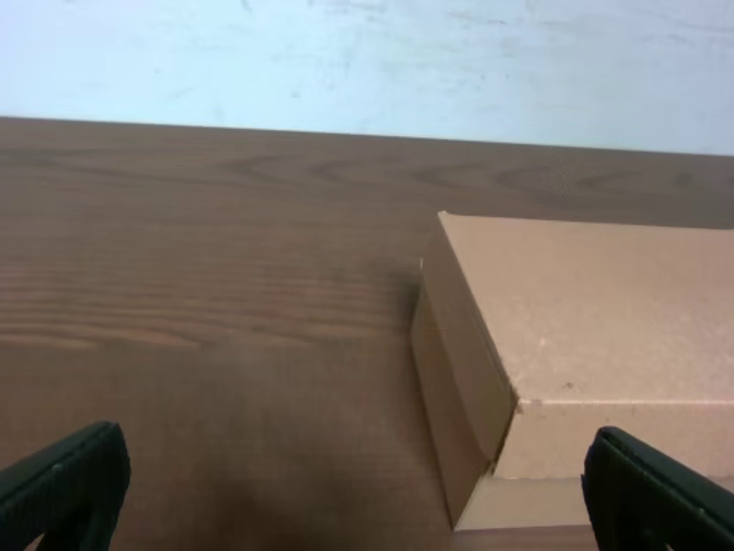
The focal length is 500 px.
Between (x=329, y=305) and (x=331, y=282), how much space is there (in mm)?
27

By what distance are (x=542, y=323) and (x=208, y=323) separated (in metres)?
0.220

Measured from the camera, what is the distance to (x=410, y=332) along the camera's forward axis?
35.1 centimetres

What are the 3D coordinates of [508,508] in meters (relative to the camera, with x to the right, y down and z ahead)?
(0.067, 0.111, 0.237)

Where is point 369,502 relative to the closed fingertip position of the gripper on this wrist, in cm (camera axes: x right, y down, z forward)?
(0.5, 8.2, 15.7)

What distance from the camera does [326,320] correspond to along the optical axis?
35.2cm

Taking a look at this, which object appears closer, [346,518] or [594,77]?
[346,518]

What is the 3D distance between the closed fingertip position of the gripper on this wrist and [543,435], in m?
0.117

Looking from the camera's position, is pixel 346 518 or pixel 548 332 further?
pixel 346 518

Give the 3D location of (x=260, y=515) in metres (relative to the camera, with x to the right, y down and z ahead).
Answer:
(-0.052, 0.117, 0.240)

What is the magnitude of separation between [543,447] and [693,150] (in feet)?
2.207

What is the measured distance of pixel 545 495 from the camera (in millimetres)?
232

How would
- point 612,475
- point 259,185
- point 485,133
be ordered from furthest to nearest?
point 485,133, point 259,185, point 612,475

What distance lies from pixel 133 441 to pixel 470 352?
0.183 m

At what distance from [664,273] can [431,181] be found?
1.011 feet

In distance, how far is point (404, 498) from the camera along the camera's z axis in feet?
0.840

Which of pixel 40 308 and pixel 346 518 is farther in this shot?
pixel 40 308

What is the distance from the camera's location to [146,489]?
24.2cm

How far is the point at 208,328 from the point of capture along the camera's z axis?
33.2cm

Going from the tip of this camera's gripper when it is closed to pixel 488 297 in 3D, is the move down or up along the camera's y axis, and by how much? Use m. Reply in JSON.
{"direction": "up", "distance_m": 0.024}

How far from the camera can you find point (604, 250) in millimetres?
272

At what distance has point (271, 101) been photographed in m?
0.576

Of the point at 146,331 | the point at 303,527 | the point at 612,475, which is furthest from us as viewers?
the point at 146,331

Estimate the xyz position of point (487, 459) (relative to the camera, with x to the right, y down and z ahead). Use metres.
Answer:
(0.049, 0.076, 0.206)

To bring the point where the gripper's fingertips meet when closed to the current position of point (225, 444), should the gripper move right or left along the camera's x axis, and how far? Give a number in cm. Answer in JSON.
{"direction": "left", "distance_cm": 7.3}

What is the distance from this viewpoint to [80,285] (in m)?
0.349

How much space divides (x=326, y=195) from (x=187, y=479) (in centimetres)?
30.7
